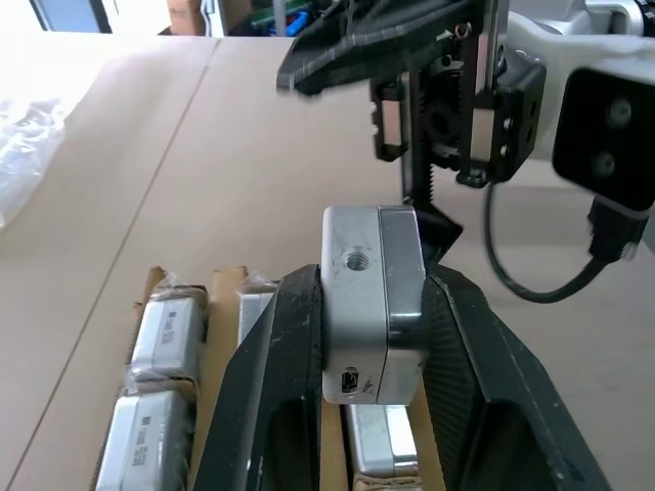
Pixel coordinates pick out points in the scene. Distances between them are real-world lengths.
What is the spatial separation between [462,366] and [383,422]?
0.367 feet

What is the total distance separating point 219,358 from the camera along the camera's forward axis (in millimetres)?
194

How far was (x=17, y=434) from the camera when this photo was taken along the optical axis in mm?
199

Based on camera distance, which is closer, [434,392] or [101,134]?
[434,392]

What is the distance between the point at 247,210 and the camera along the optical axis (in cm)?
31.5

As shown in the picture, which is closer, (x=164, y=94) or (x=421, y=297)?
(x=421, y=297)

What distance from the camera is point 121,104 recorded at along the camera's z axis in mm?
423

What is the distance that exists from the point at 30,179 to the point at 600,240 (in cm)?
38.0

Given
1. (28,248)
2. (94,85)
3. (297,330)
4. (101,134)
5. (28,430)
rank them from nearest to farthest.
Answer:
(297,330)
(28,430)
(28,248)
(101,134)
(94,85)

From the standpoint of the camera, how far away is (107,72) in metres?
0.474

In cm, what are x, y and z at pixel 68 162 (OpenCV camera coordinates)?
(-22.8, -7.6, 35.1)

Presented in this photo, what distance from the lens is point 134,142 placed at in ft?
1.232

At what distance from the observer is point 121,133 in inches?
15.17

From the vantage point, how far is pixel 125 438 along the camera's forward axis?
0.513 feet

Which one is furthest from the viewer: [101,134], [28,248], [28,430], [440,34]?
[101,134]

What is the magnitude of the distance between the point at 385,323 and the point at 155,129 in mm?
385

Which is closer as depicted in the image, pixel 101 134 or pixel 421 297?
pixel 421 297

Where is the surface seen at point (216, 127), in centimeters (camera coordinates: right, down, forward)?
(-10.9, -11.9, 39.6)

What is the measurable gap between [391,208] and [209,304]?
0.148 metres

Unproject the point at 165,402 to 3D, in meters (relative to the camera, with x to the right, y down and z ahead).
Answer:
(-0.067, 0.064, 0.165)

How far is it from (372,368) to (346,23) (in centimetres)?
7.8

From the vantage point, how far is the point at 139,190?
0.330 metres

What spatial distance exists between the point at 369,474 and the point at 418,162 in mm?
121
